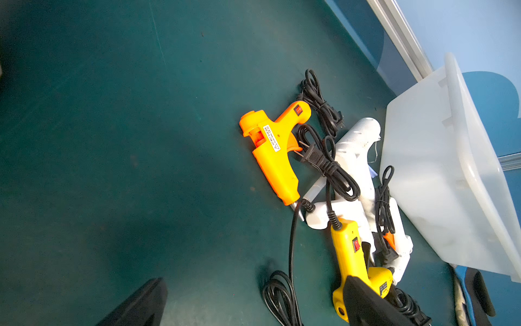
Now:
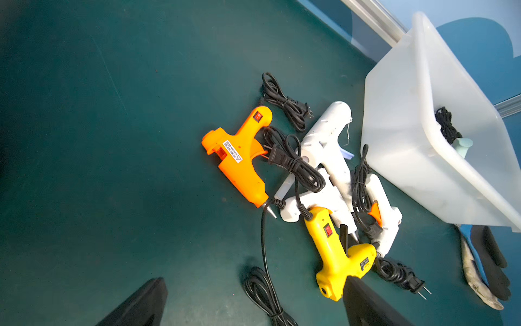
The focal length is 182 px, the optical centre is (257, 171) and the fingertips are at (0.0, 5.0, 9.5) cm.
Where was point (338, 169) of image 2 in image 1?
[364, 184]
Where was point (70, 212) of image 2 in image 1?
[82, 160]
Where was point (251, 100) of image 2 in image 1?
[287, 93]
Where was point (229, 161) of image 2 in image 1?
[267, 147]
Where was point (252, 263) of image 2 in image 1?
[272, 266]
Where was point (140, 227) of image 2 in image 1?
[159, 199]
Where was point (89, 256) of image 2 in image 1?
[95, 220]
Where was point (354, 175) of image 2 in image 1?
[379, 194]
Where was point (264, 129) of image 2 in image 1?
[300, 126]
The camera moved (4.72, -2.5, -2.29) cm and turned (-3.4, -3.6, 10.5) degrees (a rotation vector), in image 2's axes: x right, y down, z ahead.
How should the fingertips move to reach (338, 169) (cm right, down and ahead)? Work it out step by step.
Same point in image 1: (364, 184)
Lens distortion: small
With the camera's turn undone = (364, 184) rotated by (3.4, 3.6, -10.5) degrees = (380, 152)
Disparity in x = 380 - 338 = 42 px
Pixels from centre = 380 - 257 = 123 px
Depth = (focal length × move right - pixels from centre × move ahead) / disparity = (182 × 4.72 - 123 × (-2.29)) / 42 = (859.04 - (-281.67)) / 42 = 1140.71 / 42 = 27.2 cm
Right of the camera = (x - centre x) × depth / focal length = (338 - 257) × 27.2 / 182 = 12.1 cm
Down from the camera = (y - centre y) × depth / focal length = (169 - 171) × 27.2 / 182 = -0.3 cm
Offset = (right, down, depth) - fingertips = (12.1, -0.3, 27.2) - (0.0, 5.0, 9.5) = (12.1, -5.3, 17.7) cm
Would closing now pinch that exact spot? no
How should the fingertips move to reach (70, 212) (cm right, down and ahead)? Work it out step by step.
Same point in image 1: (82, 160)
Lens distortion: small
With the camera's turn undone = (82, 160) rotated by (3.4, 3.6, -10.5) degrees = (103, 179)
Disparity in x = 103 - 70 = 33 px
Pixels from centre = 103 - 257 = -154 px
Depth = (focal length × move right - pixels from centre × move ahead) / disparity = (182 × 4.72 - (-154) × (-2.29)) / 33 = (859.04 - 352.66) / 33 = 506.38 / 33 = 15.3 cm
Right of the camera ≈ -15.8 cm
Down from the camera ≈ 3.1 cm
Offset = (right, down, depth) - fingertips = (-15.8, 3.1, 15.3) - (0.0, 5.0, 9.5) = (-15.8, -1.9, 5.8) cm
Would closing now pinch that exact spot? no
